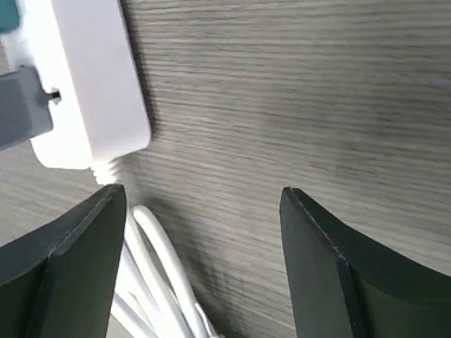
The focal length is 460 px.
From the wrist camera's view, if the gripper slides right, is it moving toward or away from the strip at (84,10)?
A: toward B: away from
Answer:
B
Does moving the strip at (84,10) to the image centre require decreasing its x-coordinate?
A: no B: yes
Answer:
A
